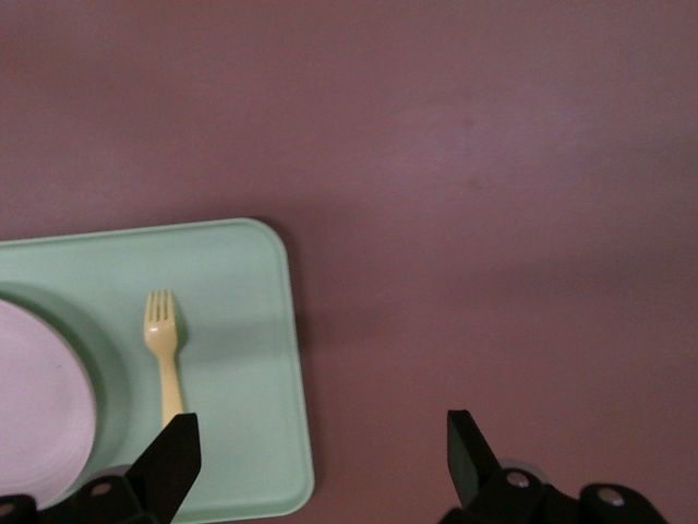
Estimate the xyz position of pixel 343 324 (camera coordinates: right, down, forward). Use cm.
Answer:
(-0.7, 5.1, 35.4)

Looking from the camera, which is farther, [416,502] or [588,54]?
[416,502]

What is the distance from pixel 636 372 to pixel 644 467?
3.74 inches

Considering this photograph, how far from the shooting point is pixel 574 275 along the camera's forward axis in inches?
13.82

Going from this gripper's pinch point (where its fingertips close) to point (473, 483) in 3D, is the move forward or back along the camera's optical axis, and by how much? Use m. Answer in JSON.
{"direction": "back", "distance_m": 0.049}

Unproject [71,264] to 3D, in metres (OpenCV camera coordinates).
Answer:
(-0.225, 0.001, 0.336)

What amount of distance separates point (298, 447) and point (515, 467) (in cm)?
29.6

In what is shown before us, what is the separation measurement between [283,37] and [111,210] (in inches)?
7.44

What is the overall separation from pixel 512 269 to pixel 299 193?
7.27 inches

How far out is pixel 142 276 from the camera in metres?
0.339

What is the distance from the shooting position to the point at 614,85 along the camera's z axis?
1.064 feet

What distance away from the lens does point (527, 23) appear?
31.5 centimetres

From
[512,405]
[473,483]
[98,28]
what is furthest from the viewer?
[512,405]

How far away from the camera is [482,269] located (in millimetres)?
348

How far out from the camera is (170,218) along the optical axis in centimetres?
33.5

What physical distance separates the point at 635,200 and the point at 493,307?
0.143 metres

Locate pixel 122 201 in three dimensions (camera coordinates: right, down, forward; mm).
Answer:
(-181, -49, 332)

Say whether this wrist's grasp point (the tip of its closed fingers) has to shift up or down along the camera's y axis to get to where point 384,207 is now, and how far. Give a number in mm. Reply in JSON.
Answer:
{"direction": "up", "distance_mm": 104}

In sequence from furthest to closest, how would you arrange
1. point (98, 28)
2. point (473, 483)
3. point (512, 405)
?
point (512, 405) → point (98, 28) → point (473, 483)

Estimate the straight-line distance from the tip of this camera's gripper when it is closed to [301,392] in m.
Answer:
0.201

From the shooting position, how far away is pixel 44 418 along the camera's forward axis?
1.144ft

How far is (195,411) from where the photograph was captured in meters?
0.360

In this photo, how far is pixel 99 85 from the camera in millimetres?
316

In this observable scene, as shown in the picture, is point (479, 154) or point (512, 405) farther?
point (512, 405)

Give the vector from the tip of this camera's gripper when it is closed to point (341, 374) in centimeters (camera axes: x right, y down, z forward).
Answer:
(0.2, 3.6, 19.8)

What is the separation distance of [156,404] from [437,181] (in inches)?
11.83
